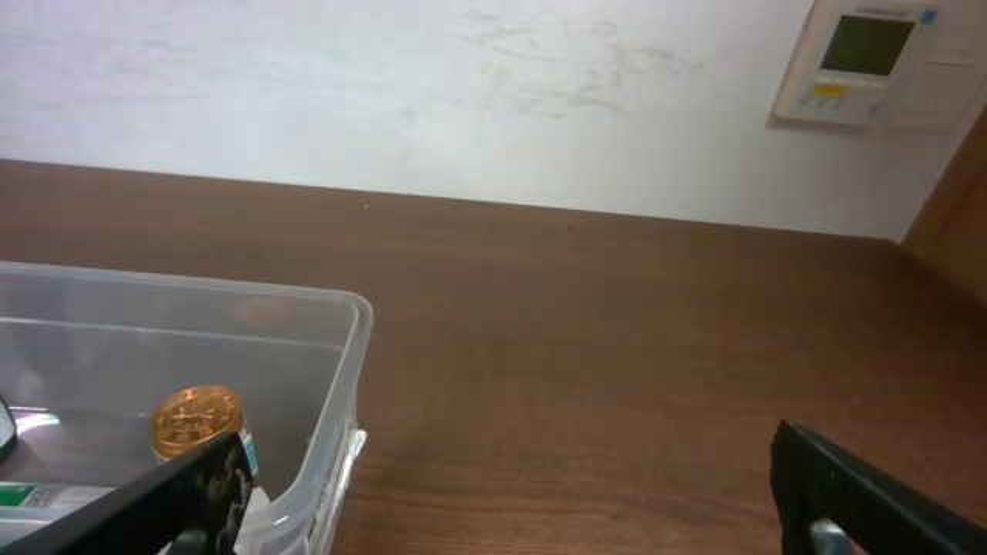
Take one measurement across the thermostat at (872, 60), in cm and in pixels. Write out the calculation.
Actual size ≈ 13.7 cm
Opposite edges: (796, 53), (920, 66)
Size in pixels = sqrt((920 - 796)^2 + (66 - 53)^2) = 125 px
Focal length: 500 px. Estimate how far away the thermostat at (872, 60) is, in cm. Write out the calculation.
Distance from the camera = focal length * actual size / size in pixels = 500 * 13.7 / 125 = 54.8 cm
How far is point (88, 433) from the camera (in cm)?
28.6
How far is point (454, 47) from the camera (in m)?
0.534
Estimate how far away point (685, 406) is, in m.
0.358
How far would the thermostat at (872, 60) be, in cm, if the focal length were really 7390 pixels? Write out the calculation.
Distance from the camera = focal length * actual size / size in pixels = 7390 * 13.7 / 125 = 809.9 cm
